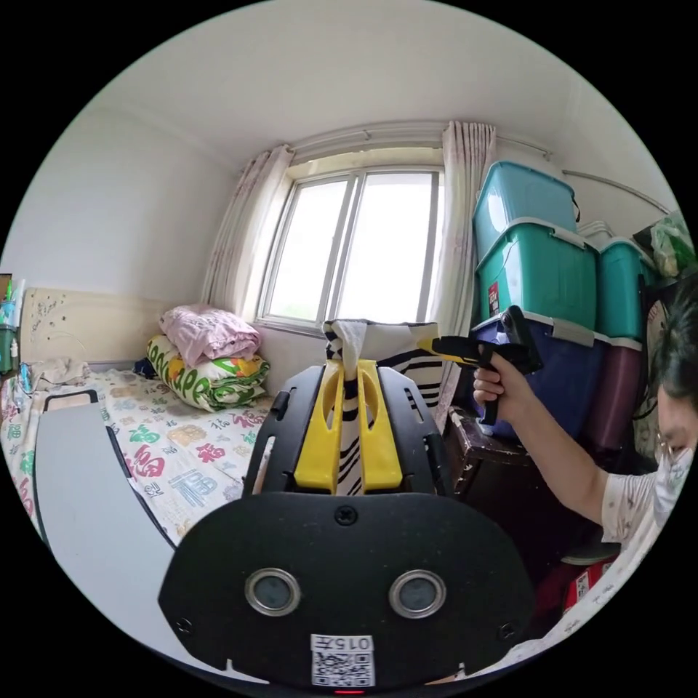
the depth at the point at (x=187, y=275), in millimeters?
The depth is 1696 millimeters.
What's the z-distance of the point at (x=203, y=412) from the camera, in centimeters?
It's about 107.3 centimeters away.
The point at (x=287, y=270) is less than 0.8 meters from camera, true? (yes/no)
no
